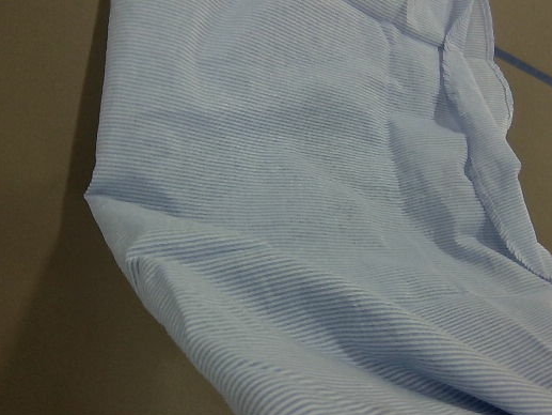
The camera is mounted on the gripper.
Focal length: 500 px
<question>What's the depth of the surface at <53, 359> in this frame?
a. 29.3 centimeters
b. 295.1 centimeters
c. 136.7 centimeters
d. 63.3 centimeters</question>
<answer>a.</answer>
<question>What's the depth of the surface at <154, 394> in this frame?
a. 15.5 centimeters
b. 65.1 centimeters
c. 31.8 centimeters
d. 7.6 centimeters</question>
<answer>c.</answer>
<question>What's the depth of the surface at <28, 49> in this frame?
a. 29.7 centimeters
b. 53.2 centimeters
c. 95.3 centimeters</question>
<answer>a.</answer>
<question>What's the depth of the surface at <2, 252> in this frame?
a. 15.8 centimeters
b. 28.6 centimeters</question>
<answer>b.</answer>
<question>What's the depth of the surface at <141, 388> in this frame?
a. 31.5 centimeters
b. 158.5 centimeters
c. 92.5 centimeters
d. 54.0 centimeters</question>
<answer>a.</answer>
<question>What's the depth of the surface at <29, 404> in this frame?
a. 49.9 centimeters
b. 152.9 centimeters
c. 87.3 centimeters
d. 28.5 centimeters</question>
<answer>d.</answer>
